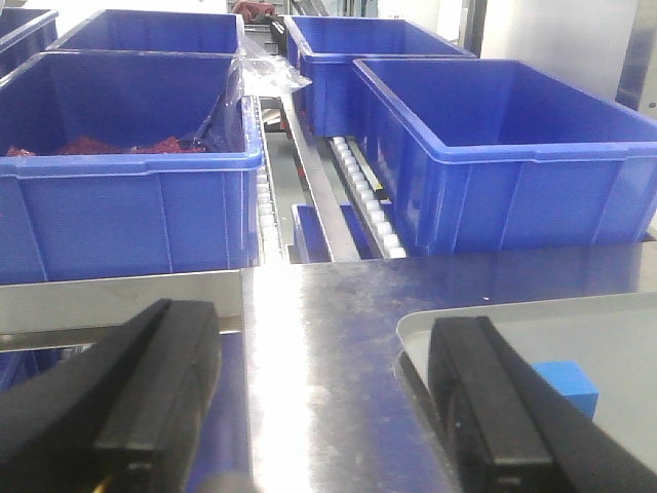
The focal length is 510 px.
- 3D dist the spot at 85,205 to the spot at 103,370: 494 mm
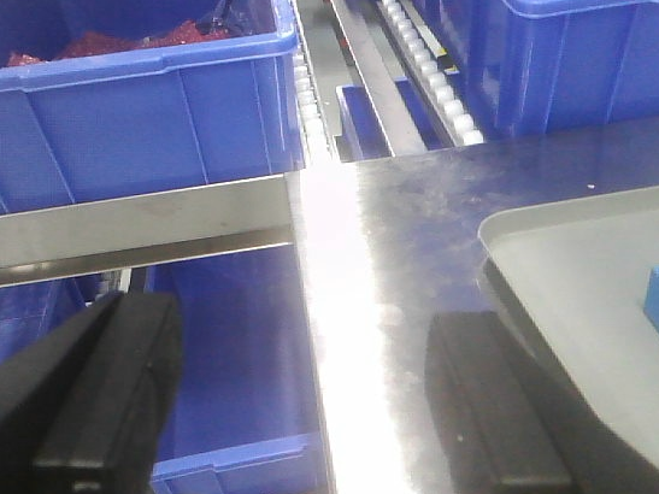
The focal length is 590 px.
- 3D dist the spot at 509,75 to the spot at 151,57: 347 mm
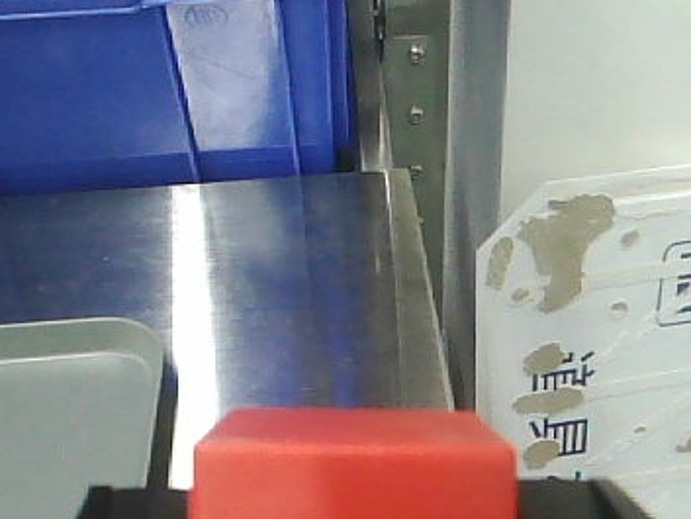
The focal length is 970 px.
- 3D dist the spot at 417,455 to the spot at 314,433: 11 mm
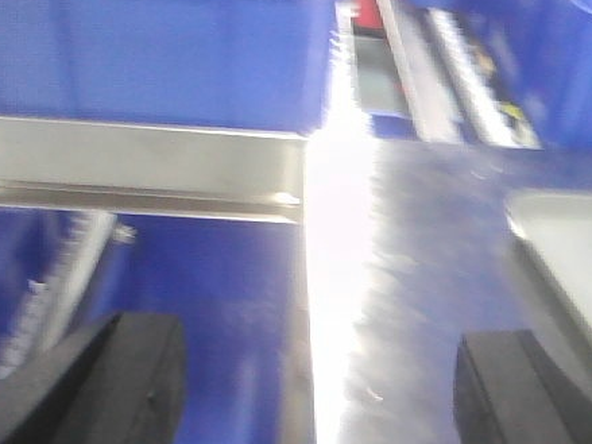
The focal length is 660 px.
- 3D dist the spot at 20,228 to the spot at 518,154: 855 mm
